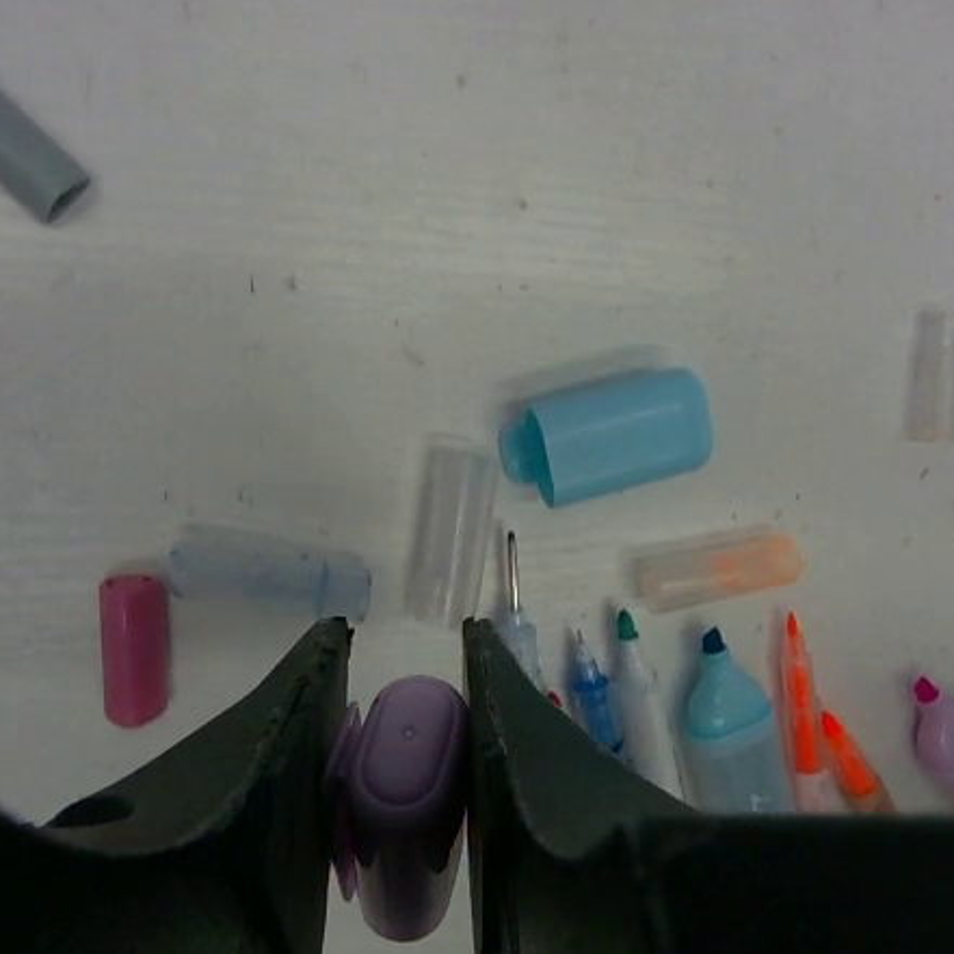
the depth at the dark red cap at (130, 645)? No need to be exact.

approx. 18 cm

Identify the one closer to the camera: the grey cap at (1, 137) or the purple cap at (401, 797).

the purple cap

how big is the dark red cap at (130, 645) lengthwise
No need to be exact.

approx. 3 cm

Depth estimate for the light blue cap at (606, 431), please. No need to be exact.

approx. 18 cm

